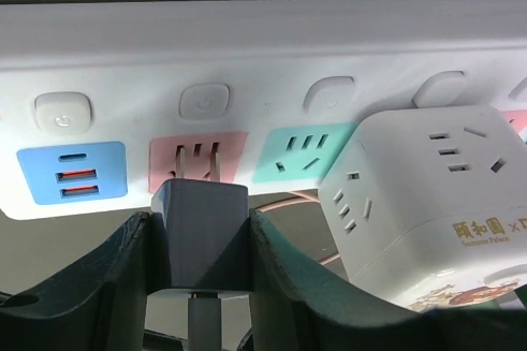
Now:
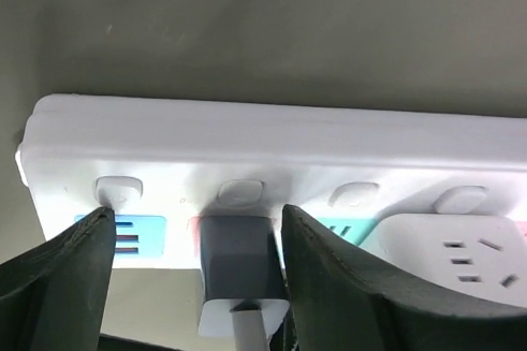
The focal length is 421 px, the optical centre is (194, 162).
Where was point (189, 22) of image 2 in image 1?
out of view
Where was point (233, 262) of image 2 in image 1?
moved
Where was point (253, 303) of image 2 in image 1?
moved
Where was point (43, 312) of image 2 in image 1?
on the gripper
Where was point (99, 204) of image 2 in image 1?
moved
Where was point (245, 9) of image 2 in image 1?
out of view
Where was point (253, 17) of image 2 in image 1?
out of view
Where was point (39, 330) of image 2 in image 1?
on the gripper
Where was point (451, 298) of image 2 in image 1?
on the gripper
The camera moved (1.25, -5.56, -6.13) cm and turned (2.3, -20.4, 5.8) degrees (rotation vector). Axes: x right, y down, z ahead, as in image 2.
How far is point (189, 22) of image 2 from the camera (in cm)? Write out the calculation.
Same point in image 1: out of view, so can't triangulate
Depth by eye ≈ 12.9 cm
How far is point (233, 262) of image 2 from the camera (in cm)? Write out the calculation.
Same point in image 1: it moved, so can't triangulate
Depth by eye ≈ 13.9 cm
